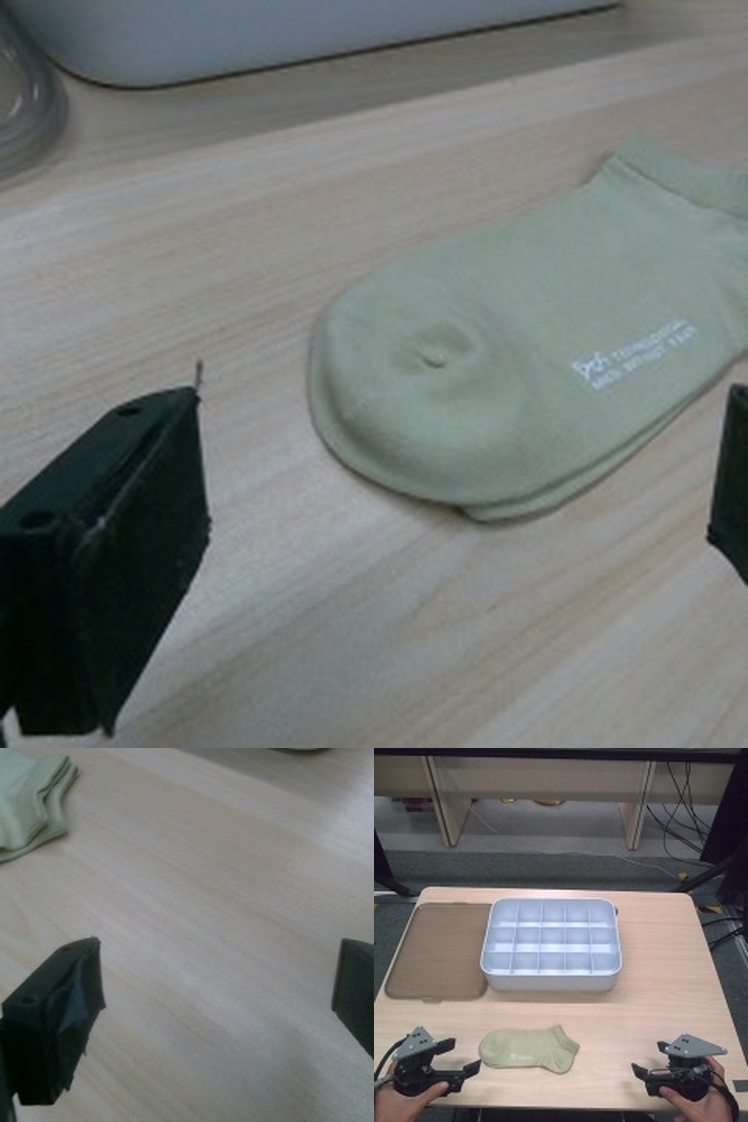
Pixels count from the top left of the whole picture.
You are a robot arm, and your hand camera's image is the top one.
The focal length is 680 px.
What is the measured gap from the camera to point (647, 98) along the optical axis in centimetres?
29.5

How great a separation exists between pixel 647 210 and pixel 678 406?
89 millimetres

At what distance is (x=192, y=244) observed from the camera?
7.22 inches

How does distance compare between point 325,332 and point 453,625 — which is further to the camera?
point 325,332

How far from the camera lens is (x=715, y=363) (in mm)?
200

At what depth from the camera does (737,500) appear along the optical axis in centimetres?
8.7

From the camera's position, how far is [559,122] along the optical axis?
264mm

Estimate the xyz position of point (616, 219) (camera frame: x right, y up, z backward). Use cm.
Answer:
(8.5, 5.4, -23.3)

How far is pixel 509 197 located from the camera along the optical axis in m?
0.227

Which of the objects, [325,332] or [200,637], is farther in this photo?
[325,332]

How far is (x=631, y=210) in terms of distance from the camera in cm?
23.9

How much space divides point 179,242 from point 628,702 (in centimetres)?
15.3

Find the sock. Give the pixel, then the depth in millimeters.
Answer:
(574, 353), 190 millimeters

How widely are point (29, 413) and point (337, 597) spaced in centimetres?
7.5

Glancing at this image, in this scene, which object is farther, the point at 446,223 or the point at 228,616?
the point at 446,223

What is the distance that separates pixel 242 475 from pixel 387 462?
0.107ft

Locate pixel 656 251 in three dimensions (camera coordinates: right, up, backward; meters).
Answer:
(0.097, 0.042, -0.228)

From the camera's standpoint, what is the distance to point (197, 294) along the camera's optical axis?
17.4cm
